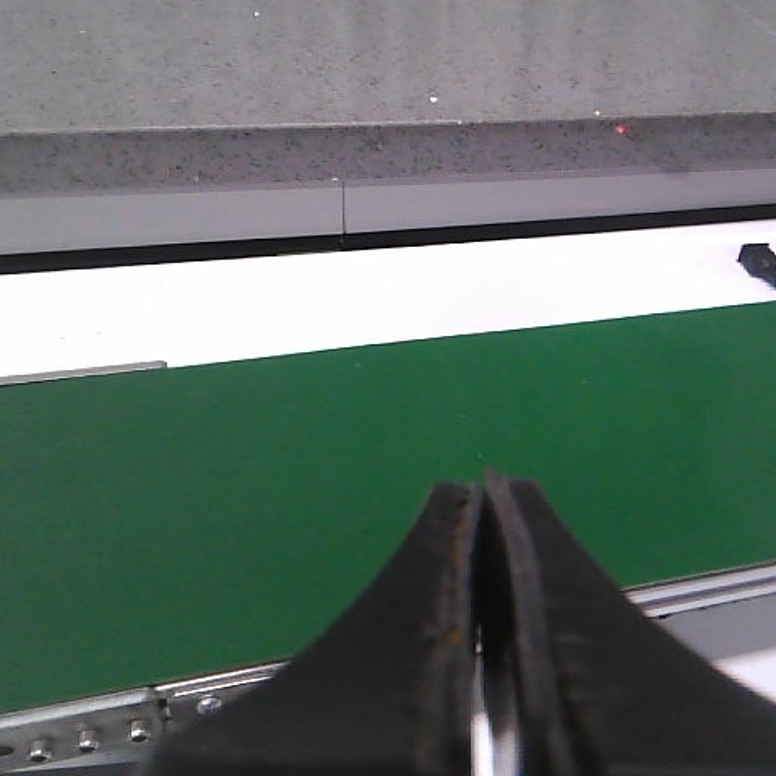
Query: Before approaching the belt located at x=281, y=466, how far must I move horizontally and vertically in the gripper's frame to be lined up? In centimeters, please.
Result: left 7.8; down 8.9
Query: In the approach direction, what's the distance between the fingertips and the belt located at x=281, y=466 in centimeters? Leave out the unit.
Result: 19.9
